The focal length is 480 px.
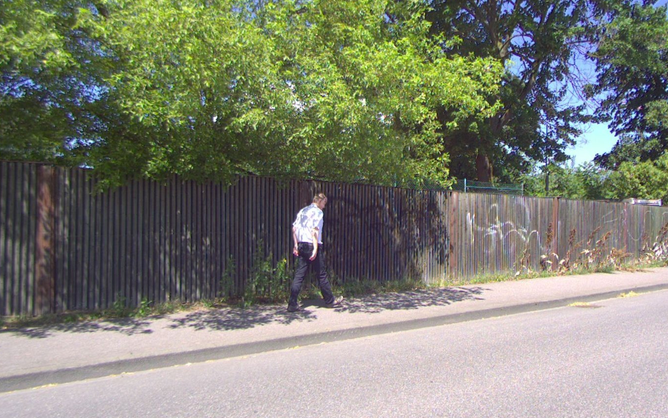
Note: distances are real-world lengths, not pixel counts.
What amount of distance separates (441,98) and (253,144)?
340 cm

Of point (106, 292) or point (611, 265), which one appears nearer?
point (106, 292)

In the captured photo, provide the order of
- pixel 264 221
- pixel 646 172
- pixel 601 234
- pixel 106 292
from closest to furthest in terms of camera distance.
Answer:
pixel 106 292, pixel 264 221, pixel 601 234, pixel 646 172

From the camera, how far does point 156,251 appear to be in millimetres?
7597

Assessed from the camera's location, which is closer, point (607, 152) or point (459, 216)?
point (459, 216)

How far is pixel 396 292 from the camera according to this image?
901cm

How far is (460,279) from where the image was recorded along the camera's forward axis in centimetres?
1076

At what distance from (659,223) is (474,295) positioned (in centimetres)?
1144

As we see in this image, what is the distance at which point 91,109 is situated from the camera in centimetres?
802

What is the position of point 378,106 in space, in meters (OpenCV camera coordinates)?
(0.60, -1.32, 6.48)

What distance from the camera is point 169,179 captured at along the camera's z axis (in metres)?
7.79

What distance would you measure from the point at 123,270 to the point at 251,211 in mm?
2200

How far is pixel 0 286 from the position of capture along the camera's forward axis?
259 inches

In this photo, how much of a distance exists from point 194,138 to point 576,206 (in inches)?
446

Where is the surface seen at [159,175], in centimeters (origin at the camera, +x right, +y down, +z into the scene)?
(-268, -50, 762)

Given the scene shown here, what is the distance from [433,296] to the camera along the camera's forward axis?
28.2ft

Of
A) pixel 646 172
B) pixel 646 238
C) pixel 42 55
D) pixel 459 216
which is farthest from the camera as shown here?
pixel 646 172

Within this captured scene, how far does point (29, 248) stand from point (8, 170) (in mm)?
1017

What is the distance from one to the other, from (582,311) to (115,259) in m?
7.66

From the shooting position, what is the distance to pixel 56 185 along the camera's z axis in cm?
698

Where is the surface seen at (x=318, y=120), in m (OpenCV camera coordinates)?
(-0.21, -1.19, 6.79)

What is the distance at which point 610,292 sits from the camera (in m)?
10.2

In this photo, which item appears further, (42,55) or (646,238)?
(646,238)
